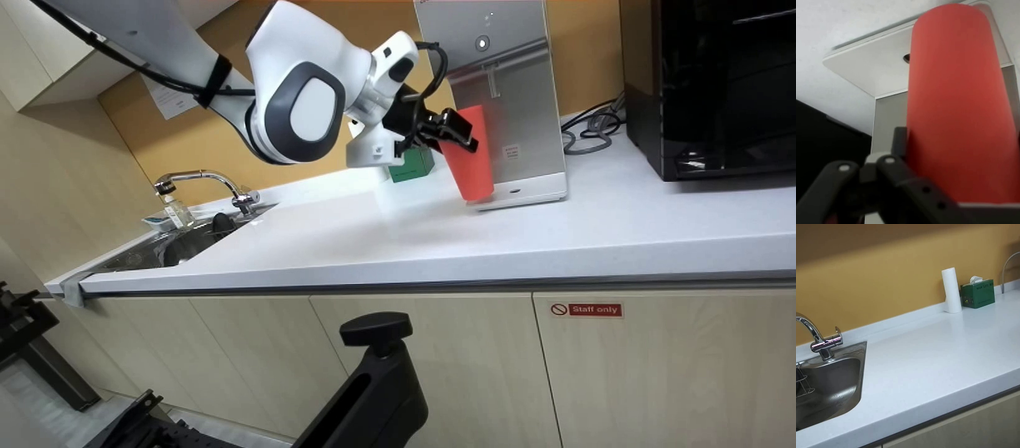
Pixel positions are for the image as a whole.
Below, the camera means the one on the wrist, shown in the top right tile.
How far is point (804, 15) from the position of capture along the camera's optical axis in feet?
0.87

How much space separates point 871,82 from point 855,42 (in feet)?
0.21

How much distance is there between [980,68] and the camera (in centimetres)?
16.7

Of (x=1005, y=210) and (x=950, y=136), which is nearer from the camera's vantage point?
(x=1005, y=210)

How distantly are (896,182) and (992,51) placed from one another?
0.391ft

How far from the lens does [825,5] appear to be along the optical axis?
0.827ft

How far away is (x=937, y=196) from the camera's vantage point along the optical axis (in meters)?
0.09

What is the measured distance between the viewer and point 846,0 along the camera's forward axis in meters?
0.24

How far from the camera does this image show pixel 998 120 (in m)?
0.15

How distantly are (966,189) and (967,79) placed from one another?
0.206 feet

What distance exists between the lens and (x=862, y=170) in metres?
0.12

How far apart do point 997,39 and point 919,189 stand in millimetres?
200

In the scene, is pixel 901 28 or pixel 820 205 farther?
pixel 901 28

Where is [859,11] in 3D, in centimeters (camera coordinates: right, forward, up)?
(-4.4, 25.7, 9.2)

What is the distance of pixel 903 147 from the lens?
0.14 m

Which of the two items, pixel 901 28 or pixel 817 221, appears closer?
pixel 817 221

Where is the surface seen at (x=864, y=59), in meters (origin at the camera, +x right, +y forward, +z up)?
(-0.044, 0.286, 0.054)

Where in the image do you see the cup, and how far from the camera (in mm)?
(961,98), 154 mm
